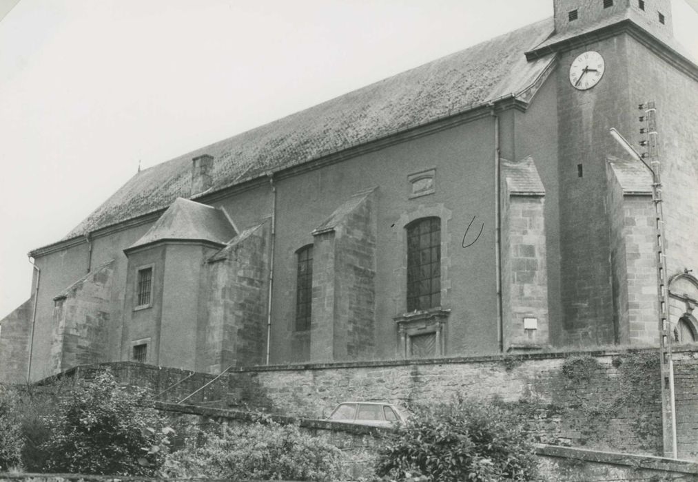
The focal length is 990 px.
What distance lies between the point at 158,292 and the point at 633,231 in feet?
58.2

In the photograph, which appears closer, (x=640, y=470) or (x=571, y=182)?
(x=640, y=470)

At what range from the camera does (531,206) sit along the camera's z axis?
2884 cm

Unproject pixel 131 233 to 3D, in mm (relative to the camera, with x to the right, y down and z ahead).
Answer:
(-9871, -329, 44812)

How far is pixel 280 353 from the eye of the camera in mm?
35875

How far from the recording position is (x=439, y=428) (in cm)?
1476

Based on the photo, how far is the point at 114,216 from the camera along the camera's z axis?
156ft

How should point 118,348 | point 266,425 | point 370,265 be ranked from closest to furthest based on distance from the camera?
1. point 266,425
2. point 370,265
3. point 118,348

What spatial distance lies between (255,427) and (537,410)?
783cm

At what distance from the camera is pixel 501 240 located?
2978 cm

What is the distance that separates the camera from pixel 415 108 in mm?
35094

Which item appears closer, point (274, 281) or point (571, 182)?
point (571, 182)

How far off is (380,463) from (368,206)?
19.4 metres

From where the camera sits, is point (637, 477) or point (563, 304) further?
point (563, 304)

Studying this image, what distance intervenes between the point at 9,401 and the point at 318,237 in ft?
49.0

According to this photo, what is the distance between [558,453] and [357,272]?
689 inches

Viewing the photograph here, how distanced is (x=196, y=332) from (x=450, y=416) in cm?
2222

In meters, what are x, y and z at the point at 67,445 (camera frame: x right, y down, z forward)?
(-5.12, 3.73, 17.95)

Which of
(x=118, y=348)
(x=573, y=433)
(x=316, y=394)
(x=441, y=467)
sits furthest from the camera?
(x=118, y=348)

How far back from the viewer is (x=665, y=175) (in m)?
31.3

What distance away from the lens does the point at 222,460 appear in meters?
16.6

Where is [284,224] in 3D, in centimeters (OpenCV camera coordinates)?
(-243, -64, 3744)

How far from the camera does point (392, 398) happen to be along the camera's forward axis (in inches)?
991
